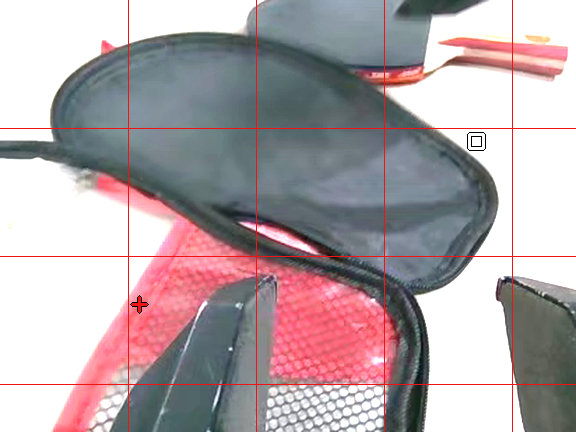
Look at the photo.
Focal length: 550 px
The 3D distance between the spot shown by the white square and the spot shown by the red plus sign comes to 227 millimeters.
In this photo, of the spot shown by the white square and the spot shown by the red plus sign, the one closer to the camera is the spot shown by the red plus sign.
